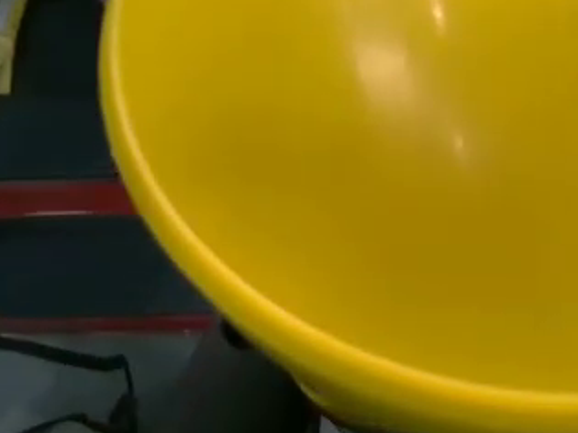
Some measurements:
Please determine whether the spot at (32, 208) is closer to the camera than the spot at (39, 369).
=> yes
